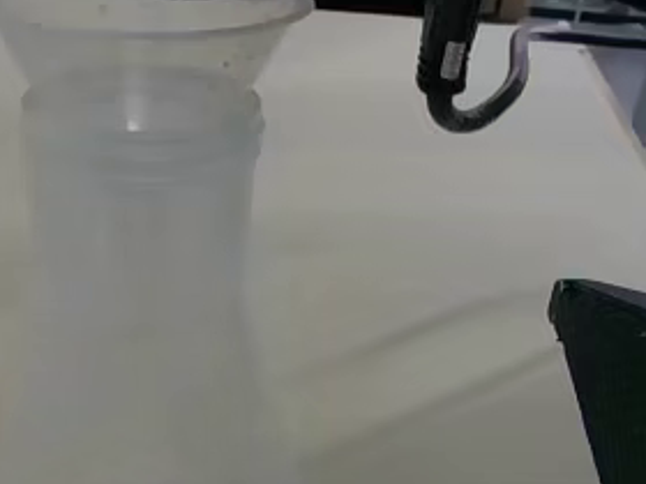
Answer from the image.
How far is pixel [317, 462] from me, looking through this camera (metres)? Return JSON.
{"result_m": 0.257}

How far is pixel [612, 164] from me, looking through this camera (metres)? Return JSON.
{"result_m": 0.496}

How far is pixel [448, 425] from me, looking through this camera (metres)? Return JSON.
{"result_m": 0.283}

How far is pixel [605, 335] from me, looking through this camera (metres)? Return JSON.
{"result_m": 0.097}

